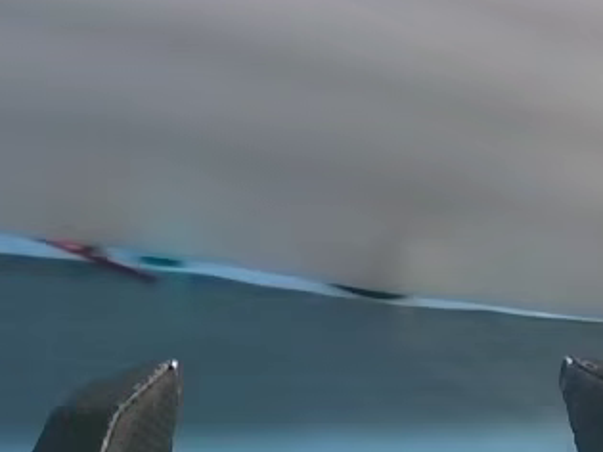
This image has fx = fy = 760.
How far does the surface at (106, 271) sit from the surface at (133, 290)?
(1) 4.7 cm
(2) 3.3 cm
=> 1
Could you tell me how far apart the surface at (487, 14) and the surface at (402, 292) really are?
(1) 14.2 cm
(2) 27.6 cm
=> 2
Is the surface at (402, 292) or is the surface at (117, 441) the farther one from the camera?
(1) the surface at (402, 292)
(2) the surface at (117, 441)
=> 1
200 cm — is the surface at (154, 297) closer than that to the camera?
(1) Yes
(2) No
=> 1
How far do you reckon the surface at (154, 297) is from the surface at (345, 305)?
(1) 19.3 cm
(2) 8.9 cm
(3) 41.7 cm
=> 1
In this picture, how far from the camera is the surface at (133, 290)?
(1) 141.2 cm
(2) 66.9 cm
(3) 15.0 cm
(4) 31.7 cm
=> 2
